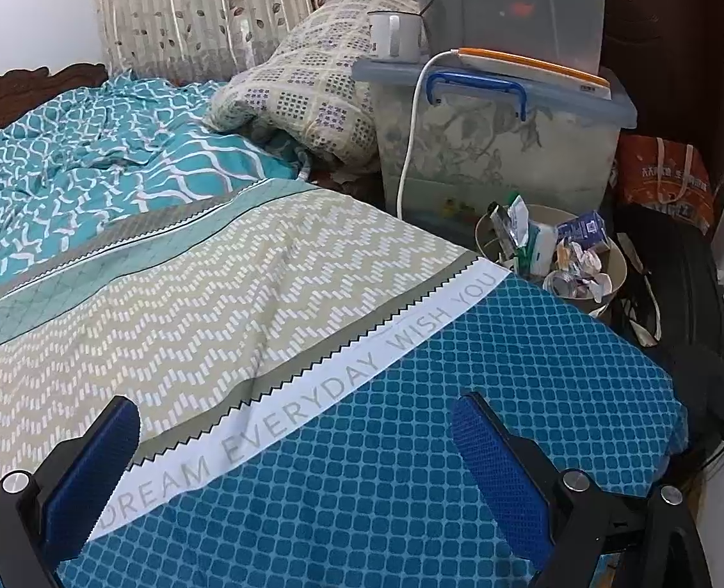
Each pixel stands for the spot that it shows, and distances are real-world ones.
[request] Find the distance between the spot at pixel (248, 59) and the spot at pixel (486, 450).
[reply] 177.7 cm
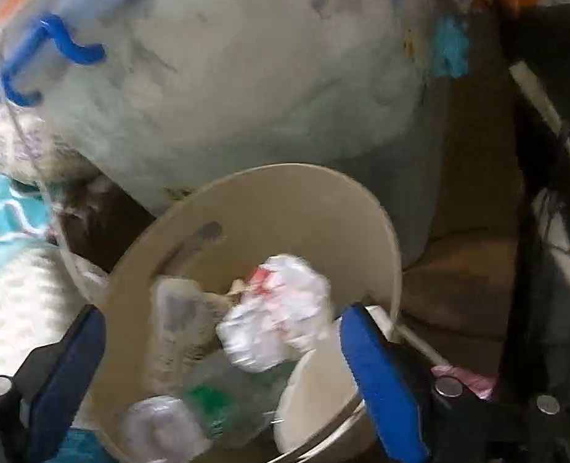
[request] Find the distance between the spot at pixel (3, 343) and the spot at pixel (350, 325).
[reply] 35.6 cm
